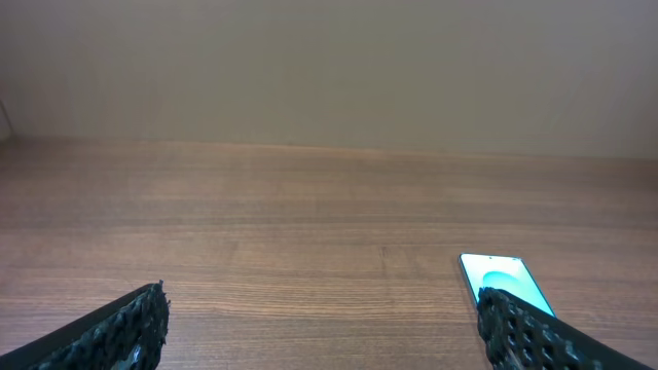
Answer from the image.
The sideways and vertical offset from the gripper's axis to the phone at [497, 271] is 7.0 inches right and 6.4 inches down.
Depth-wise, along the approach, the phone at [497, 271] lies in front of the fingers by 8.0 inches.
